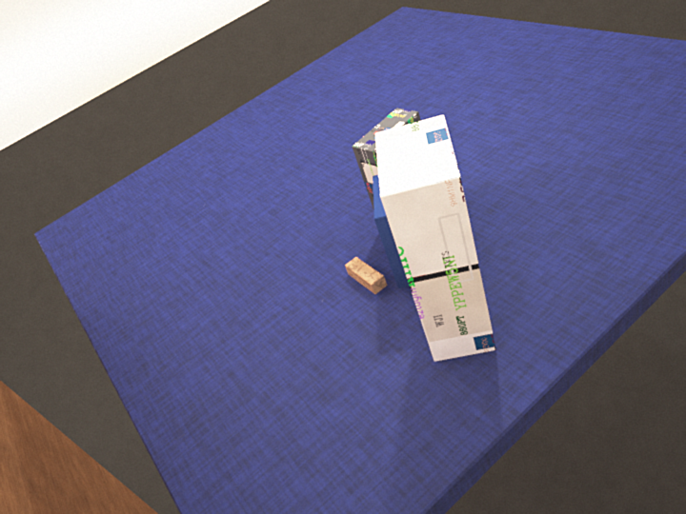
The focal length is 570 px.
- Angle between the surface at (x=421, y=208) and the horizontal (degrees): 90°
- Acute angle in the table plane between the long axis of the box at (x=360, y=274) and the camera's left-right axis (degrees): 54°
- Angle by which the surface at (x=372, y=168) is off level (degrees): 90°
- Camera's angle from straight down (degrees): 51°
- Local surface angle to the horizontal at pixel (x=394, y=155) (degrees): 0°
